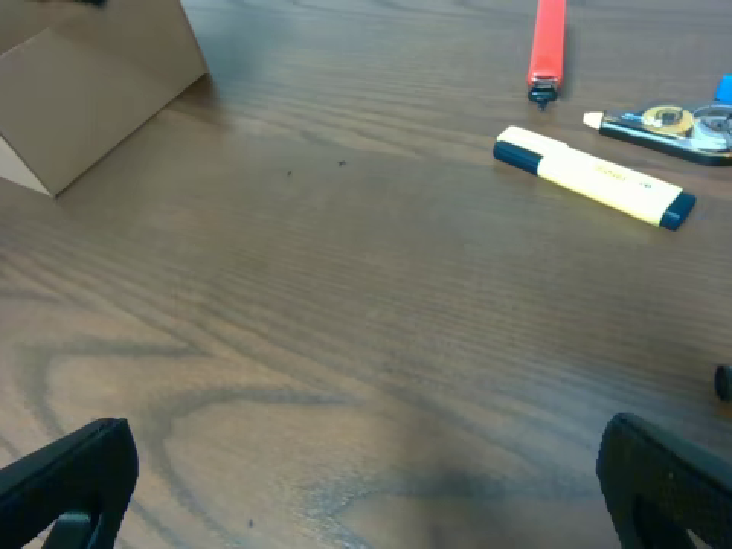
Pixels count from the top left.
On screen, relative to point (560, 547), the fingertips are higher.
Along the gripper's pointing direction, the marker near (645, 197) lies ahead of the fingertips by 0.188m.
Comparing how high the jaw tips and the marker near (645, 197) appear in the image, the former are lower.
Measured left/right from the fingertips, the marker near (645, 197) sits 0.152m to the right.
